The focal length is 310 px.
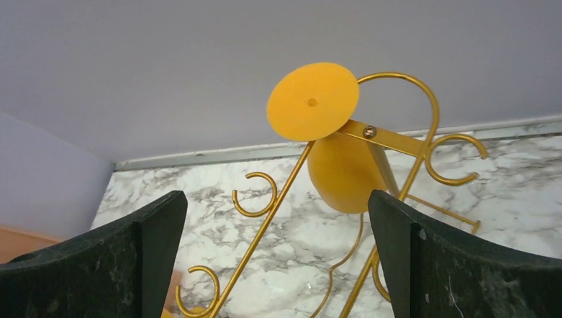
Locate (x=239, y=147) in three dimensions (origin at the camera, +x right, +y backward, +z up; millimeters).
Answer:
(-97, -743, 28)

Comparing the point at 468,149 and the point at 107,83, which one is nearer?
the point at 468,149

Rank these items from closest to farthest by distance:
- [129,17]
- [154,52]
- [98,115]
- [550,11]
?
[550,11] → [129,17] → [154,52] → [98,115]

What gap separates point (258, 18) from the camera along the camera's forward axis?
1.258ft

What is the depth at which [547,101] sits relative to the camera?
445 millimetres

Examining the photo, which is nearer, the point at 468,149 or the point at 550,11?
the point at 550,11

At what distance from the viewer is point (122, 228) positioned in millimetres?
96

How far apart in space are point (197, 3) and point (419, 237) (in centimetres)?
38.3

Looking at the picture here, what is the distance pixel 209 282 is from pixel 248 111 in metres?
0.34

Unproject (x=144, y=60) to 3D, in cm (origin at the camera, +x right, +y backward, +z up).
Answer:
(-21.3, -49.1, 15.5)

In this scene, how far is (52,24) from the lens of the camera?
44.6 cm

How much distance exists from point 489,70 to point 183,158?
68.8 centimetres

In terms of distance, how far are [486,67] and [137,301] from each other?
47.5 centimetres

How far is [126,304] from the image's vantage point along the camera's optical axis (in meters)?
0.09

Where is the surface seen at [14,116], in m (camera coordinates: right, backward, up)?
(-0.647, -0.765, 0.104)

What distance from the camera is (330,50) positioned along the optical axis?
0.42 meters

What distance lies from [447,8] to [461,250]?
35.1 cm

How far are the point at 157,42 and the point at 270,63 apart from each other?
164 mm

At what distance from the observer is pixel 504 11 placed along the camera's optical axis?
0.33 m

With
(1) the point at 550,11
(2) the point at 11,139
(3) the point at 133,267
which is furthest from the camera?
(2) the point at 11,139

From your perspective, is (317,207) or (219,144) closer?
(317,207)

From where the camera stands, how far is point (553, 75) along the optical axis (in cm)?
40.1

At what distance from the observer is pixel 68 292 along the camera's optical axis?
7.0 cm
